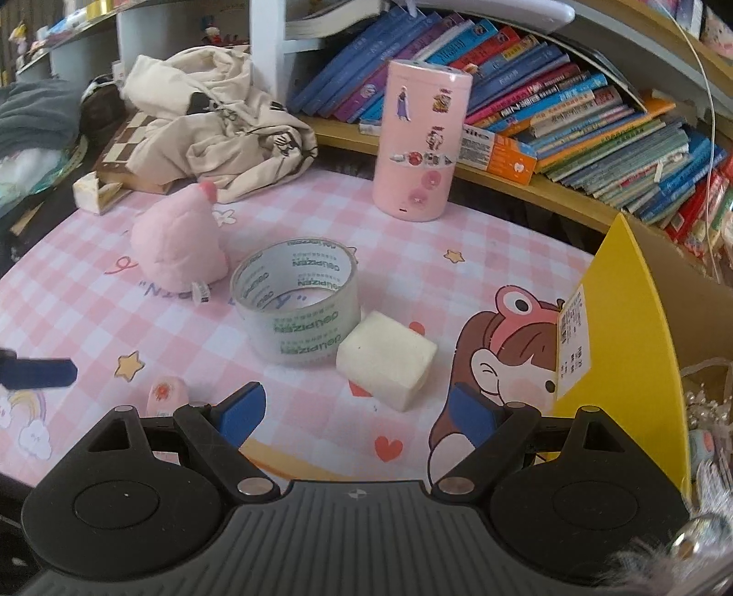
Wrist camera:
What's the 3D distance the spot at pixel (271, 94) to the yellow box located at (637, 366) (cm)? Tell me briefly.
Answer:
Around 46.4 centimeters.
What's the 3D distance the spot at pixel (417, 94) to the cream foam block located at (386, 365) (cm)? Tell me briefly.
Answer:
Around 23.4 centimeters.
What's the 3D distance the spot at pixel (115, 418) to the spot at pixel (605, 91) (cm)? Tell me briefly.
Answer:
Around 54.2 centimeters.
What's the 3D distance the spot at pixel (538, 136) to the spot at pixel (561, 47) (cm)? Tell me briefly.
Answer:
Around 13.8 centimeters.
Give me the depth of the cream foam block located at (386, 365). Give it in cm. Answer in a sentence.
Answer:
That's 20.2 centimeters.
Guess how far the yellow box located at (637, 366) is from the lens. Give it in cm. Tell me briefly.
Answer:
Looks like 12.5 centimeters.
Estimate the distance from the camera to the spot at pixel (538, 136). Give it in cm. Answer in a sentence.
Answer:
The depth is 37.6 centimeters.
